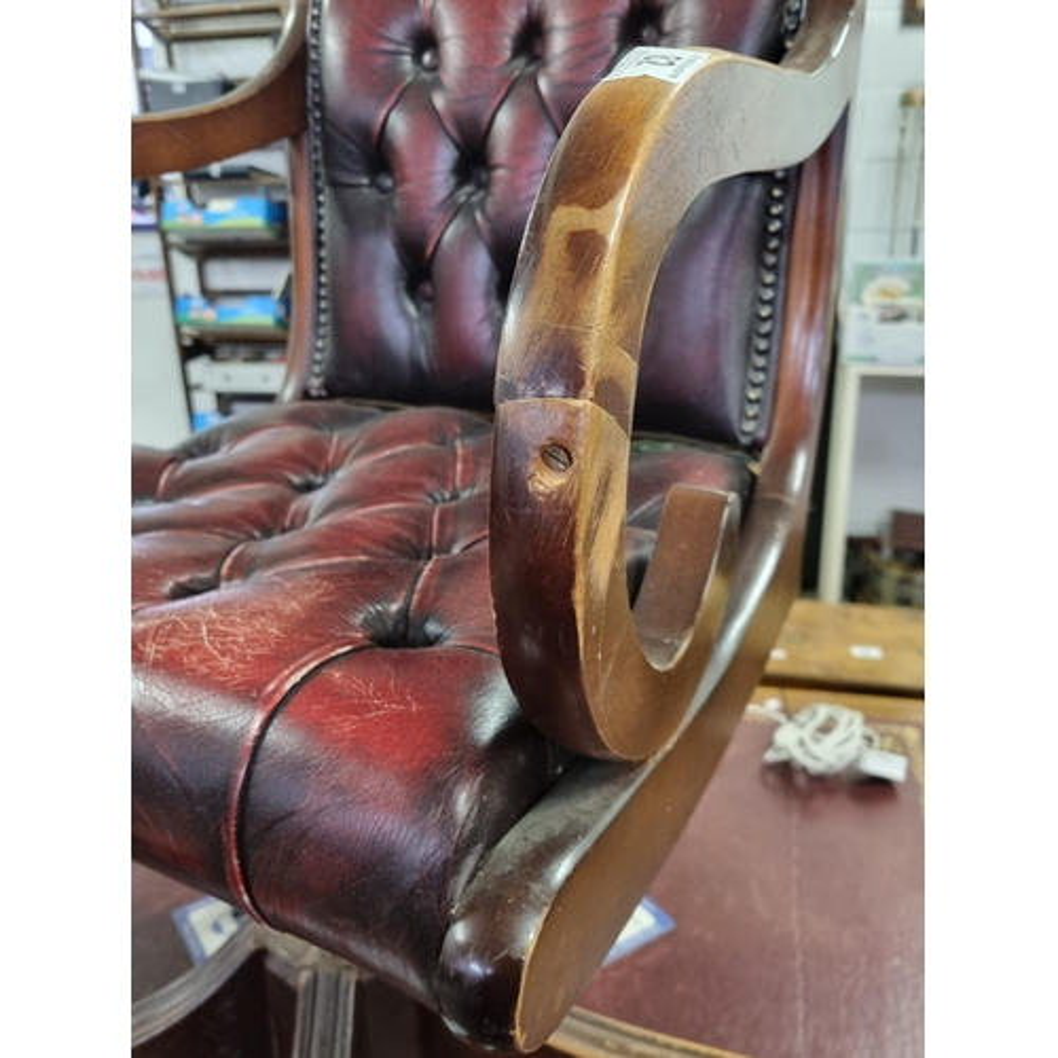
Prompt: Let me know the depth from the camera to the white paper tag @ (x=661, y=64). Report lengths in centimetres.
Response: roughly 65.2 cm

